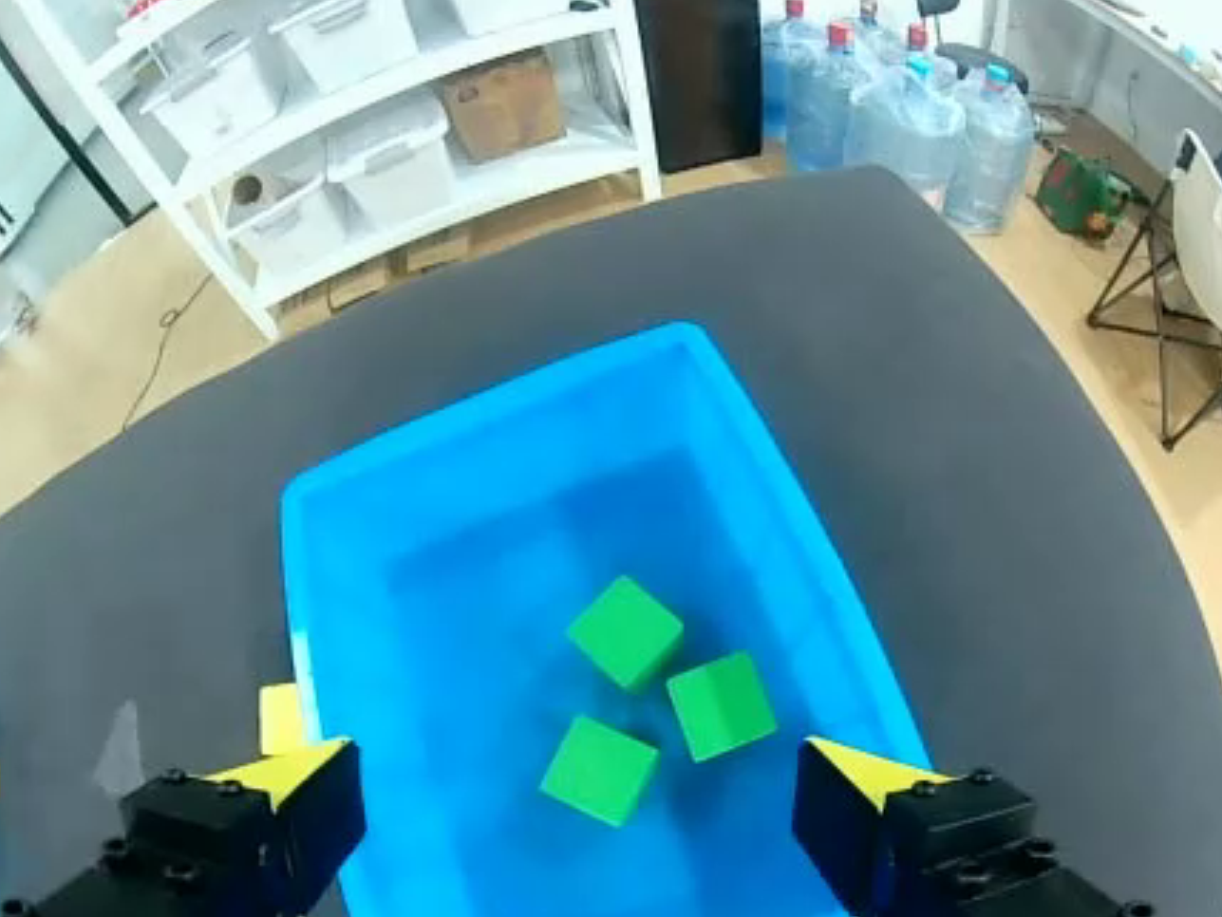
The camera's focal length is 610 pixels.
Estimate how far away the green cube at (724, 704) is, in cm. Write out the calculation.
True size ≈ 3.0 cm
Edge pixels: (678, 722), (764, 690)
Size in pixels = sqrt((764 - 678)^2 + (722 - 690)^2) = 92 px
Depth = focal length * true size / size in pixels = 610 * 3.0 / 92 = 19.9 cm
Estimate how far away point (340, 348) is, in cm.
34.1
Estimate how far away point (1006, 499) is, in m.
0.233
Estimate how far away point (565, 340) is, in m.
0.309
